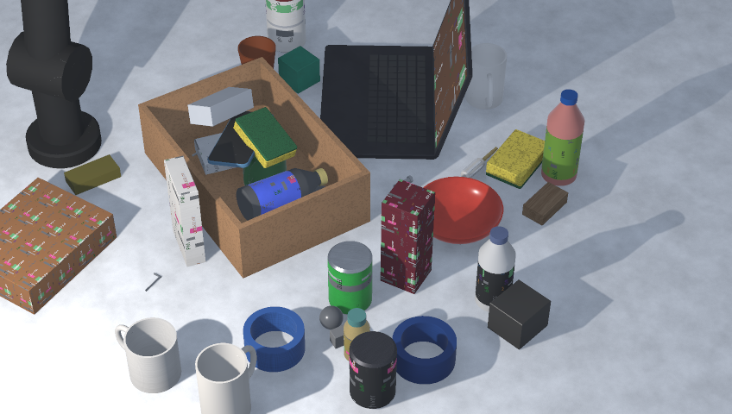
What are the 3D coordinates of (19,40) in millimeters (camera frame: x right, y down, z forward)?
(-616, -297, 2566)

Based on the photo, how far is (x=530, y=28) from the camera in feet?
9.825

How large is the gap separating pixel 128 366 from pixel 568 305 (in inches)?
29.19

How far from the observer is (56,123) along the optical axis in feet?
8.660

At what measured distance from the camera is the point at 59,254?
244.3 cm

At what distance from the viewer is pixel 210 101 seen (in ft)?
8.551

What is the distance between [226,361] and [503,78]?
33.88 inches

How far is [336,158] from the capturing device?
2.583 m

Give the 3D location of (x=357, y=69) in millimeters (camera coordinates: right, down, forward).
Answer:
(-16, -274, 2877)

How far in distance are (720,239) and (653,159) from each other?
0.740ft

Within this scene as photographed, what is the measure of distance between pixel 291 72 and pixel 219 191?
319mm

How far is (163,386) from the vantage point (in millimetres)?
2302

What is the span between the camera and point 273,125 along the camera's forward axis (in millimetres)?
2585

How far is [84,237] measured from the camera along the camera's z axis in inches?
97.32

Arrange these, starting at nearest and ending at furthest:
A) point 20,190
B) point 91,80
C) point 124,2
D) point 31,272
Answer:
point 31,272 → point 20,190 → point 91,80 → point 124,2

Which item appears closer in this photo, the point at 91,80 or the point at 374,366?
the point at 374,366

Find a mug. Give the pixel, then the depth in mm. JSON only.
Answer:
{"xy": [151, 354], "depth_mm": 2361}
